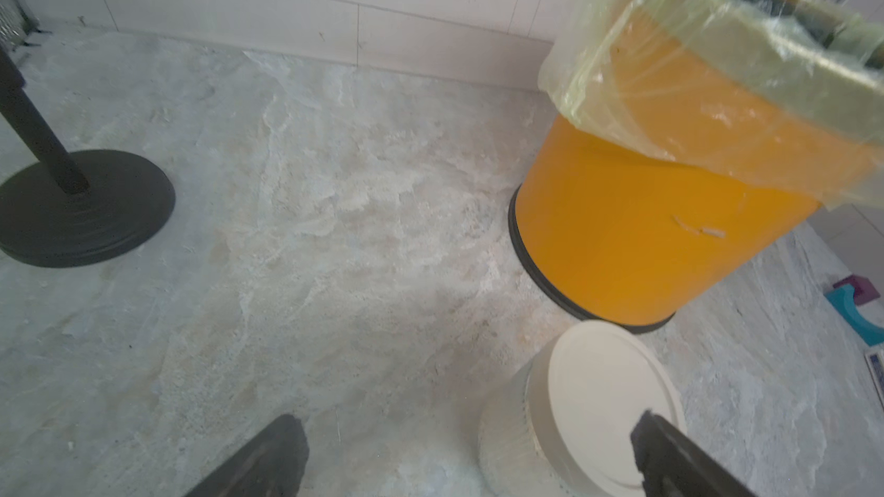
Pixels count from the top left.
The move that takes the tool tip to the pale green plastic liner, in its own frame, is twenty centimetres to the right, seven centimetres up and fifteen centimetres forward.
